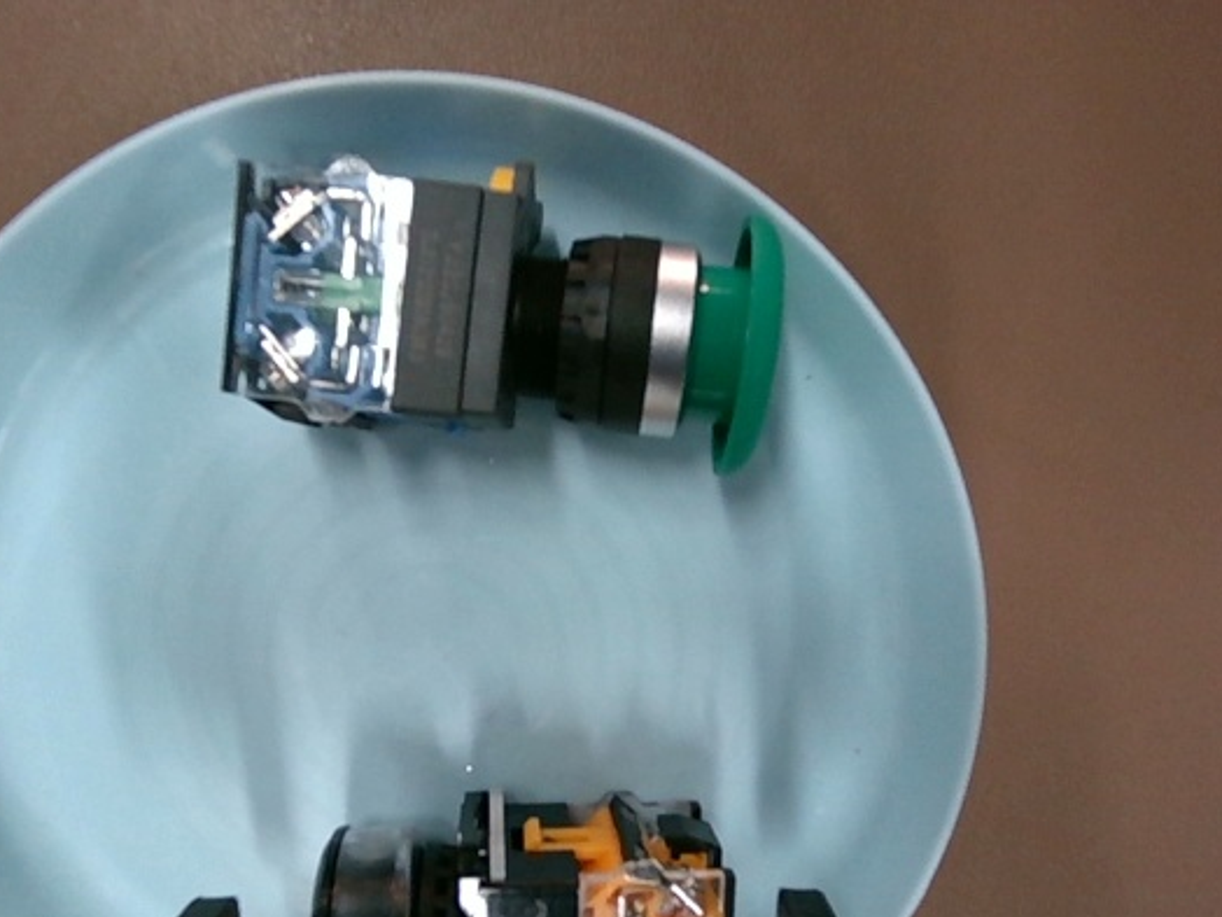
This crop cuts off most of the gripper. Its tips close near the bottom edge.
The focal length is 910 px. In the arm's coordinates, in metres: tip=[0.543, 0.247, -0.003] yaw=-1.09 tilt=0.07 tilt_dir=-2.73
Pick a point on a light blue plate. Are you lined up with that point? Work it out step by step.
Light blue plate: at (169, 631)
Where the gripper would land: (515, 911)
Error right in the picture ≈ -0.061 m
Error up in the picture ≈ 0.052 m
Picture right, in the arm's axes = (cos(yaw), sin(yaw)) = (cos(-1.09), sin(-1.09)) = (0.462, -0.887)
Picture up, in the arm's axes = (-sin(yaw), cos(yaw)) = (0.887, 0.462)
Move = error right · picture right + error up · picture up = -0.061 · (0.462, -0.887) + 0.052 · (0.887, 0.462) = (0.018, 0.078) m
Target = tip + move = (0.543, 0.247) + (0.018, 0.078) = (0.561, 0.325) m
Distance to move = √(0.018² + 0.078²) = 0.080 m
Lined up (within 0.02 m)? 0.080 ≥ 0.02, so no
